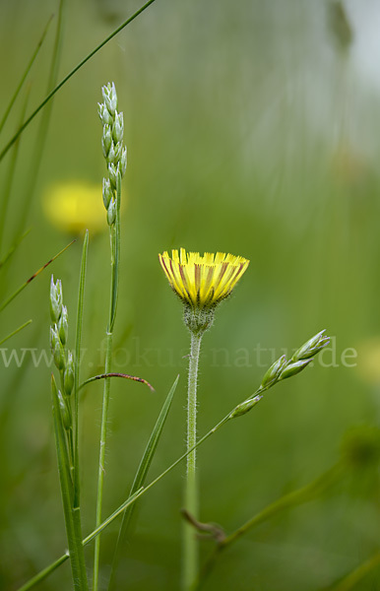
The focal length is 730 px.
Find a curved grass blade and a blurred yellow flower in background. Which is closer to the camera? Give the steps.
Curved grass blade: at (78, 367), depth ≈ 16.9 cm
Blurred yellow flower in background: at (75, 207), depth ≈ 27.8 cm
Comparison: 16.9 < 27.8
Closer: curved grass blade
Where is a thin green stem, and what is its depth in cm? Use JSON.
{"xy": [107, 386], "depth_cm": 17.2}
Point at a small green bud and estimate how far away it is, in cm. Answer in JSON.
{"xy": [55, 299], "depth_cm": 16.0}
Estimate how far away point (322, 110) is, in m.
0.295
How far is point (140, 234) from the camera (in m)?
0.291
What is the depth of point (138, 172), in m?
0.299
